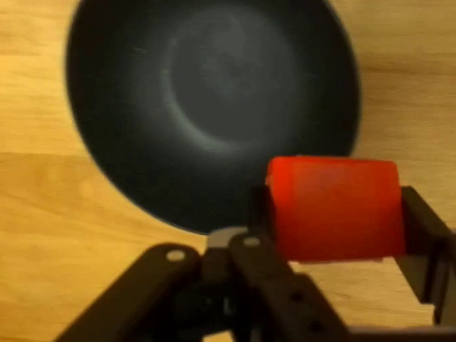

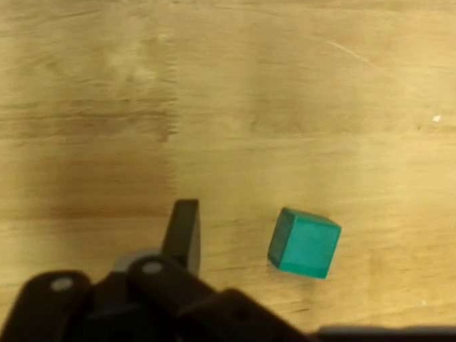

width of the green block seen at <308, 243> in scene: 4 centimeters
